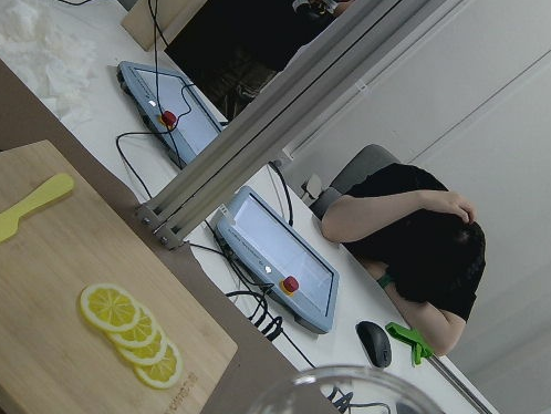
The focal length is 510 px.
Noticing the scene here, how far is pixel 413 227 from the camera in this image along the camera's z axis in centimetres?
134.2

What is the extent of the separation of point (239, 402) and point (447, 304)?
0.944 metres

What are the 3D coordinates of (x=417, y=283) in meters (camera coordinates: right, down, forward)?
(0.370, 0.200, 1.331)

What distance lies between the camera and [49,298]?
18.38 inches

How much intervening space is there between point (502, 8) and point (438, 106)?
49.2 cm

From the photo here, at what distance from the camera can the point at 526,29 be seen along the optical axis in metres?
2.129

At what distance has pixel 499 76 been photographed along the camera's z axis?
7.290 feet

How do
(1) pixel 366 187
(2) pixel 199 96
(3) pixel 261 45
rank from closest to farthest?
1. (2) pixel 199 96
2. (1) pixel 366 187
3. (3) pixel 261 45

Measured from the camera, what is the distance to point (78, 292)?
0.492 meters

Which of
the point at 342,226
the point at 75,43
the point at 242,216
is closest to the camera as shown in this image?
the point at 75,43

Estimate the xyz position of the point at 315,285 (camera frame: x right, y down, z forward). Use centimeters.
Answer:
(8.3, 15.9, 104.9)

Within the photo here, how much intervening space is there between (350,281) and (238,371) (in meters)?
0.681

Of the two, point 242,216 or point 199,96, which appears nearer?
point 242,216

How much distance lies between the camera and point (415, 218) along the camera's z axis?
134.1 centimetres

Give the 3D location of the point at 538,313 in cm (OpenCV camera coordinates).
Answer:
(121.2, 49.3, 234.2)

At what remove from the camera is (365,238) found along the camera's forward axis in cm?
138.4

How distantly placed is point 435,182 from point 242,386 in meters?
0.989

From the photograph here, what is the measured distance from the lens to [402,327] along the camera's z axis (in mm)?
1265

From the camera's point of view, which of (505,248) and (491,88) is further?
(505,248)

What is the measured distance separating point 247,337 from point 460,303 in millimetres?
904

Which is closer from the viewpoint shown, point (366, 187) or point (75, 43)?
point (75, 43)

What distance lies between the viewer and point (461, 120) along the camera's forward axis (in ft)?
7.641

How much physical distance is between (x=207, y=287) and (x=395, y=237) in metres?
0.807
